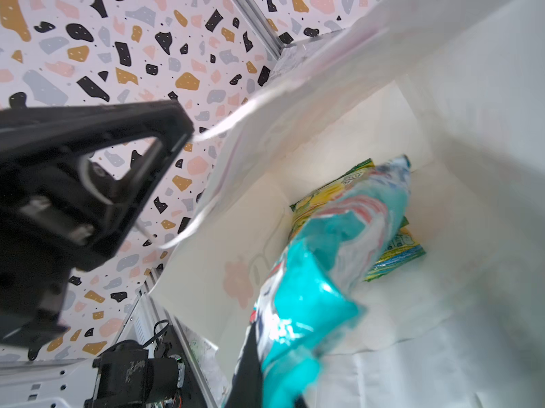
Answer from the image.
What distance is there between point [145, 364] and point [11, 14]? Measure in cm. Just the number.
61.8
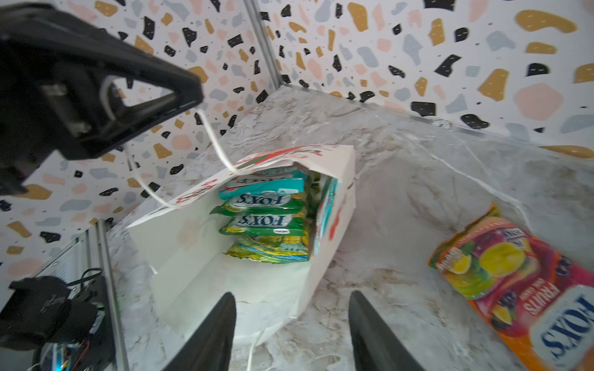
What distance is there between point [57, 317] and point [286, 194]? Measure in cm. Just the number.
43.0
